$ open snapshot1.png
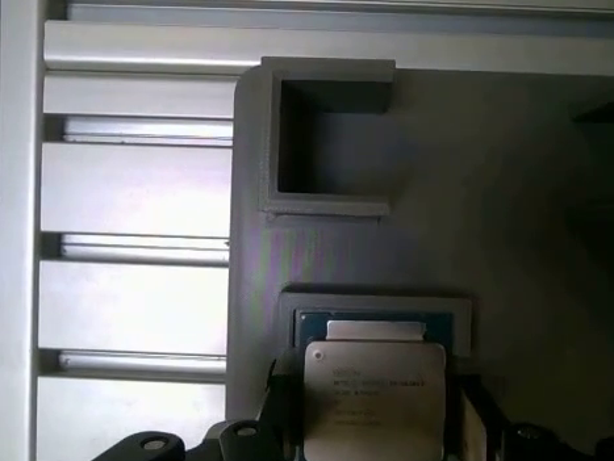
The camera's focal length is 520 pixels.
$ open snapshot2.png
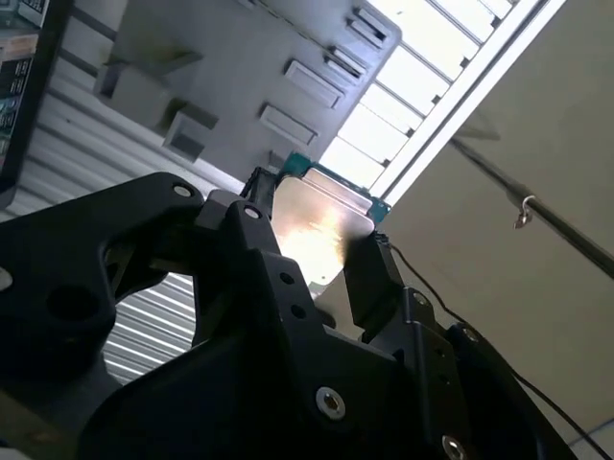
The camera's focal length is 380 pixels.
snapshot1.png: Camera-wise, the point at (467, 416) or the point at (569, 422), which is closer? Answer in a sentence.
The point at (467, 416) is closest.

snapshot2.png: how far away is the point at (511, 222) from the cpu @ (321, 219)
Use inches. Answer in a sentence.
It comes to 57.7 inches.

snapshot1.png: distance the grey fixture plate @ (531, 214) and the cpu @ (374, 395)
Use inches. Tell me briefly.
~3.0 inches

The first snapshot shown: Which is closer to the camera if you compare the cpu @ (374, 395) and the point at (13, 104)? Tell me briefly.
Should be the cpu @ (374, 395).

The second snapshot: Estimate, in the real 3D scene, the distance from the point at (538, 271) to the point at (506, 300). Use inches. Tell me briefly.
approx 6.9 inches

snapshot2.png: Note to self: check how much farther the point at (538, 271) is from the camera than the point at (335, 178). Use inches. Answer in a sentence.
It's 54.0 inches deeper.

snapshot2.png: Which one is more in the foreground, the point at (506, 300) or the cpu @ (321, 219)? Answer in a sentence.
The cpu @ (321, 219) is in front.

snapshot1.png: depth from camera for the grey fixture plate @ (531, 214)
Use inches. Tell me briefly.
Estimated at 6.4 inches.

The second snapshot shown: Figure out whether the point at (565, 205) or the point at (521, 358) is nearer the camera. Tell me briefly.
The point at (565, 205), by the look of it.

